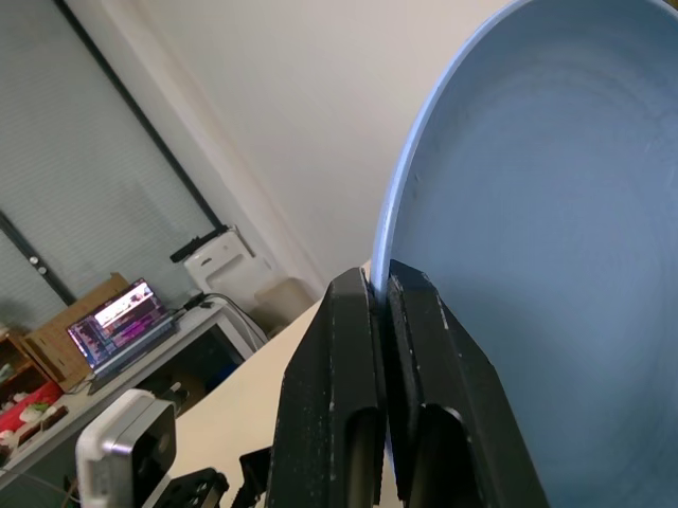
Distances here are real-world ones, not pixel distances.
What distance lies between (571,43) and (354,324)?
12.1 centimetres

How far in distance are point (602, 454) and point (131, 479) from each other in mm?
194

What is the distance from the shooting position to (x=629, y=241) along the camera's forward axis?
6.05 inches

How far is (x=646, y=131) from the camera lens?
155 mm

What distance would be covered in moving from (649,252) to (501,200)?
0.240ft

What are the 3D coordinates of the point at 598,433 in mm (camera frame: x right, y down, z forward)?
(91, 63, 144)

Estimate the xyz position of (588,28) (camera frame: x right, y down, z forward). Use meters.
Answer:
(0.079, -0.071, 0.130)

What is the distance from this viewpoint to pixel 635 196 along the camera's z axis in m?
0.16

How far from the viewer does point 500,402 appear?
0.202ft

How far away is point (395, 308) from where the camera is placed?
77mm

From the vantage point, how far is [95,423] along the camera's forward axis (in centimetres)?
19.6

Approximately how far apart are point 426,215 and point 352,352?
62 mm

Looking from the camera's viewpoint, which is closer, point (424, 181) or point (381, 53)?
point (424, 181)

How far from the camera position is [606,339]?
0.486 feet

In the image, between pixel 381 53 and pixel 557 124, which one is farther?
pixel 381 53

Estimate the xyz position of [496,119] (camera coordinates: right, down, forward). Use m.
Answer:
(0.048, -0.041, 0.126)

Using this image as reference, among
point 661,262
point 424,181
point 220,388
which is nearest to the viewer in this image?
point 424,181

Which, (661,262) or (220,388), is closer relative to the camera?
(661,262)

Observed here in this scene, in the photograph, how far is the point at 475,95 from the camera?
11.7 cm

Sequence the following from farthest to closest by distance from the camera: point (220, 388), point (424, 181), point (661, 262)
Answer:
point (220, 388) → point (661, 262) → point (424, 181)

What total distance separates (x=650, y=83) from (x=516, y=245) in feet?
0.27

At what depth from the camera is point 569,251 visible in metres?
0.14

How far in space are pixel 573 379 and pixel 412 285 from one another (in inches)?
3.93
